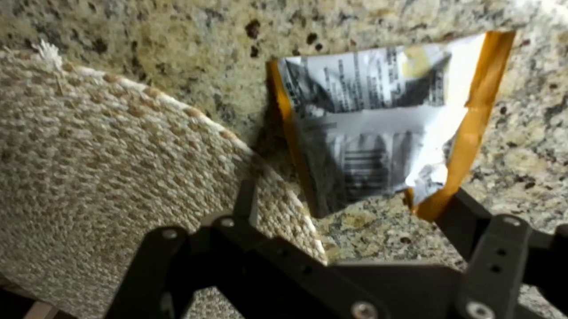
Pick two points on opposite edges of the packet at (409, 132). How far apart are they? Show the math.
Physical span: about 9.9 cm
Edge pixels: (289, 148), (488, 122)
Apparent span = sqrt((488 - 289)^2 + (148 - 122)^2) = 201 px
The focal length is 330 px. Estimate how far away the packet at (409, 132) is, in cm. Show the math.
Depth = focal length * physical span / apparent span = 330 * 9.9 / 201 = 16.3 cm
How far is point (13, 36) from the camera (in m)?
0.192
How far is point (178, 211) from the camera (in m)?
0.253
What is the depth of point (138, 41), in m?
0.180
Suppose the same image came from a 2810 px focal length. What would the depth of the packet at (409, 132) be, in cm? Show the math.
Depth = focal length * physical span / apparent span = 2810 * 9.9 / 201 = 138.4 cm
